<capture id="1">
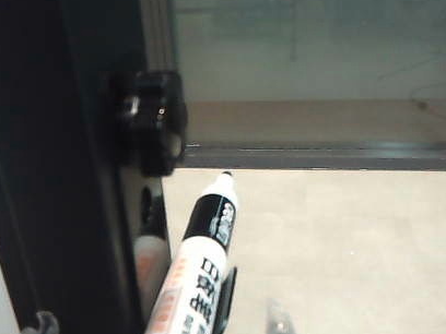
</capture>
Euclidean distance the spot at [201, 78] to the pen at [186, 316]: 170 centimetres
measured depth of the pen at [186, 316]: 11 centimetres
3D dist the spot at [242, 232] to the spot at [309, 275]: 26 centimetres
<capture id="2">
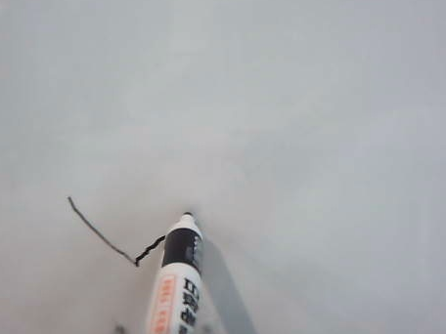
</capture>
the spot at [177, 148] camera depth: 19 centimetres
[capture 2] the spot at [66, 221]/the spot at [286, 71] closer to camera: the spot at [286, 71]
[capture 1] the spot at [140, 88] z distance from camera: 10 centimetres
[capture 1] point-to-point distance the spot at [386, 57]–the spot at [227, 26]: 54 centimetres
